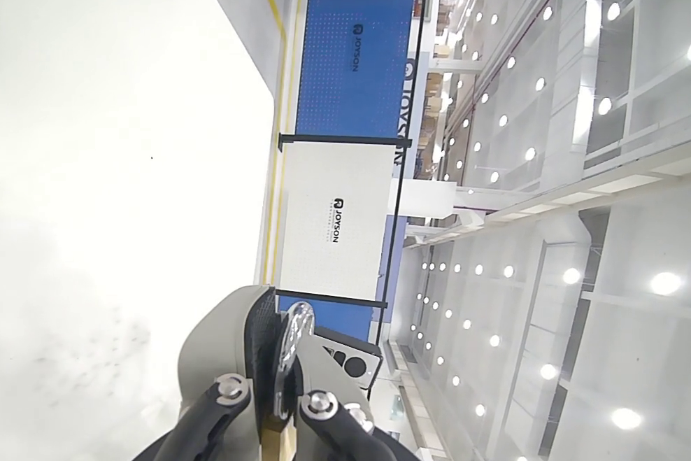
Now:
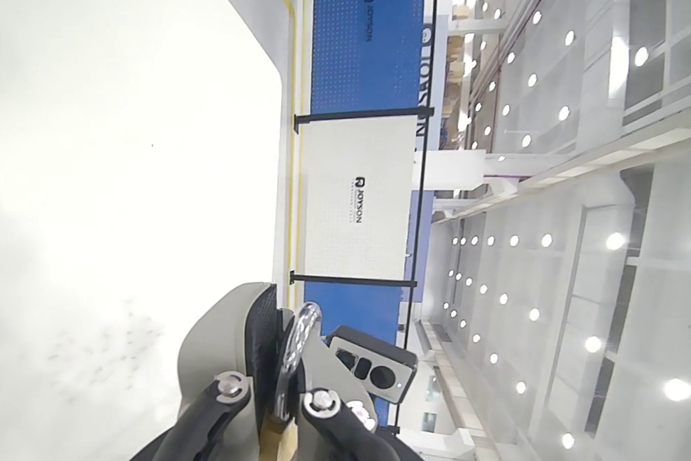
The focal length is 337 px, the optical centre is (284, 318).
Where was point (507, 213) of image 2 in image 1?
[473, 243]
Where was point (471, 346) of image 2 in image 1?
[435, 368]
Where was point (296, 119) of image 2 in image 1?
[281, 138]
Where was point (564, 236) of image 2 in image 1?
[525, 269]
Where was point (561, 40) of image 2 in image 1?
[532, 85]
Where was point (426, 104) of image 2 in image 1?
[405, 135]
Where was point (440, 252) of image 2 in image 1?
[410, 275]
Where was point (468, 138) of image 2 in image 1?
[441, 170]
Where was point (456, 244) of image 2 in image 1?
[425, 269]
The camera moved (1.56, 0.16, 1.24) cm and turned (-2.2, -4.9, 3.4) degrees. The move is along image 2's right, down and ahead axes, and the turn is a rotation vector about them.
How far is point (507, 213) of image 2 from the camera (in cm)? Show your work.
Same point in image 1: (473, 243)
Lens distortion: small
Without the rotation = (473, 243) rotated by (2.2, 4.9, -3.4) degrees = (510, 212)
Parallax in x = 510 - 507 = 3 px, too small to triangulate
Depth ≈ 619.7 cm
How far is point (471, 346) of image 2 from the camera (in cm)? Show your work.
Same point in image 1: (435, 368)
Lens distortion: small
Without the rotation = (435, 368) rotated by (2.2, 4.9, -3.4) degrees = (473, 346)
Parallax in x = 473 - 471 = 2 px, too small to triangulate
Depth ≈ 690.7 cm
